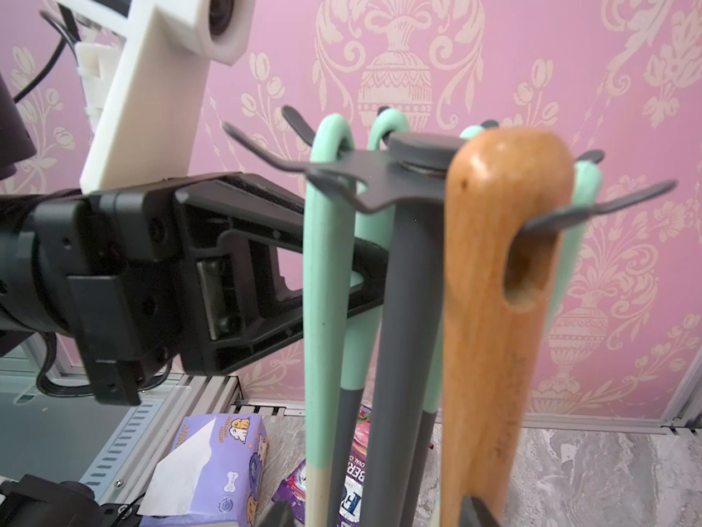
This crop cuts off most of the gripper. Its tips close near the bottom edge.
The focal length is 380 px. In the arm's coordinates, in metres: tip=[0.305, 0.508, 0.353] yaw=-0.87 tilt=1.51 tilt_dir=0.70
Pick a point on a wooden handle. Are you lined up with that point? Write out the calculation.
Wooden handle: pixel (512, 169)
Spot straight below the gripper: below the picture
Error right in the picture ~ 0.016 m
Error up in the picture ~ 0.001 m
Picture right, in the arm's axes = (cos(yaw), sin(yaw)) = (cos(-0.87), sin(-0.87)) = (0.645, -0.764)
Picture up, in the arm's axes = (-sin(yaw), cos(yaw)) = (0.764, 0.645)
Move = error right * picture right + error up * picture up = 0.016 * (0.645, -0.764) + 0.001 * (0.764, 0.645) = (0.011, -0.012) m
Goal = tip + move = (0.305, 0.508) + (0.011, -0.012) = (0.316, 0.496) m
Distance to move = sqrt(0.011**2 + (-0.012)**2) = 0.016 m
Lined up (within 0.02 m)? 0.016 < 0.02, so yes
